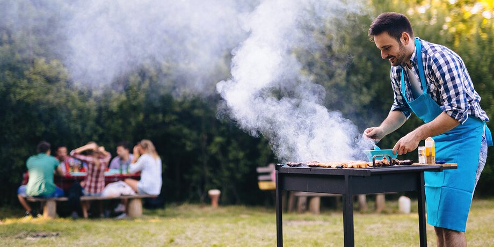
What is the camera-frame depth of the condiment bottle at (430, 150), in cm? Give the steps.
Edge pixels: (429, 137), (430, 164)
Physical span parallel to the image plane ≈ 17.3 cm
Apparent span = sqrt((430 - 429)^2 + (164 - 137)^2) = 27 px
Focal length ≈ 440 px
Depth = focal length * physical span / apparent span = 440 * 17.3 / 27 = 281.9 cm
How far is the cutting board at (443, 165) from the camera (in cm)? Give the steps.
Edge pixels: (412, 164), (457, 165)
Physical span parallel to the image plane ≈ 26.8 cm
Apparent span = sqrt((457 - 412)^2 + (165 - 164)^2) = 45 px
Depth = focal length * physical span / apparent span = 440 * 26.8 / 45 = 262.0 cm
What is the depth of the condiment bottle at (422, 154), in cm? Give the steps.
Edge pixels: (421, 146), (422, 163)
Physical span parallel to the image plane ≈ 11.2 cm
Apparent span = sqrt((422 - 421)^2 + (163 - 146)^2) = 17 px
Depth = focal length * physical span / apparent span = 440 * 11.2 / 17 = 289.9 cm
